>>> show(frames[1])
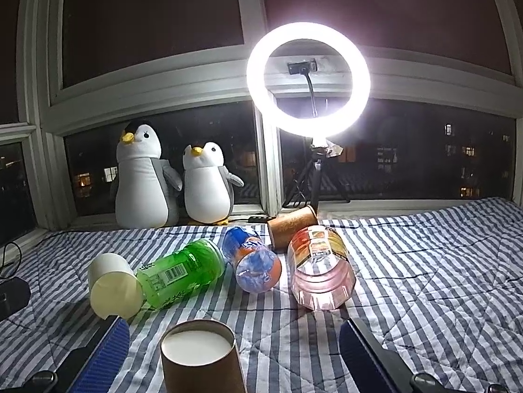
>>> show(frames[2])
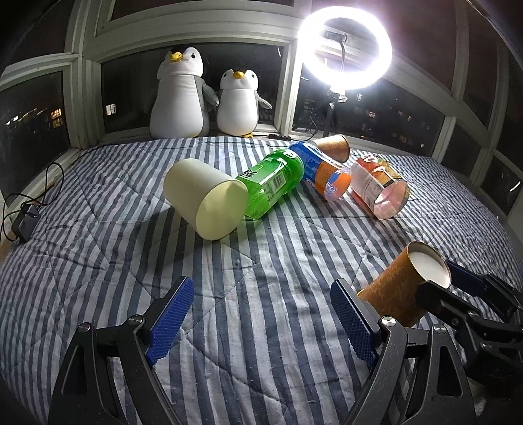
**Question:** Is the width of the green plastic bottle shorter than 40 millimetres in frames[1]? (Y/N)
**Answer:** N.

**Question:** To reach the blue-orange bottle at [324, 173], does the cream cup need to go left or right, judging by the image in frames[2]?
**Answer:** Right.

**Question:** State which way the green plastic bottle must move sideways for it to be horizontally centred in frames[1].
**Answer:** Right.

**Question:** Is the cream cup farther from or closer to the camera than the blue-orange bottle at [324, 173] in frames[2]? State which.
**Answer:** Closer.

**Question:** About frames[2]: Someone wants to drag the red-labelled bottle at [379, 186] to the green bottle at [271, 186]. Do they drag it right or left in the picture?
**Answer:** Left.

